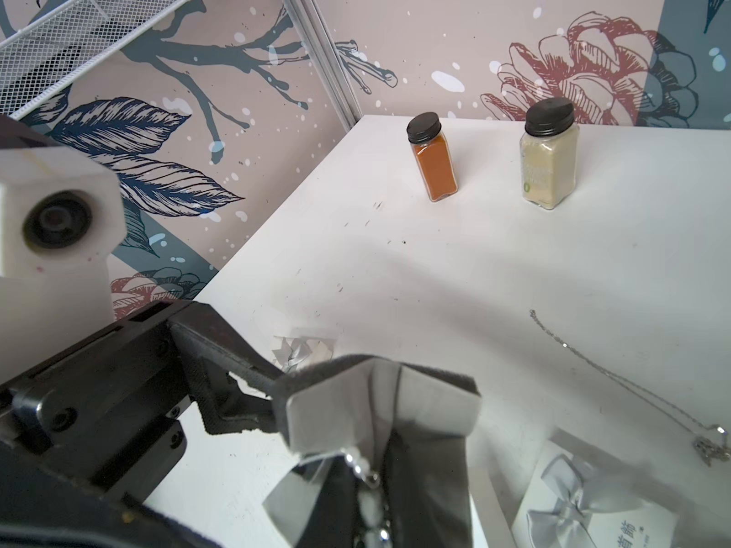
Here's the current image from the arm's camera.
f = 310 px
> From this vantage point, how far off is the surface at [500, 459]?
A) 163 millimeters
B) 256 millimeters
B
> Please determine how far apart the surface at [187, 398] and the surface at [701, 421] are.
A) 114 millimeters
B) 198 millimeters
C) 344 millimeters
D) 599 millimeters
C
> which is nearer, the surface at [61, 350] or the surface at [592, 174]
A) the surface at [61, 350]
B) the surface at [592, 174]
A
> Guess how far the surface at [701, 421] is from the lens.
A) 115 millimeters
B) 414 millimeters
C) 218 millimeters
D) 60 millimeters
C
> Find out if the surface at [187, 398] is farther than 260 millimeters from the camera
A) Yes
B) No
B
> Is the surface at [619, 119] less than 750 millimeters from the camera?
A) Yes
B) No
A
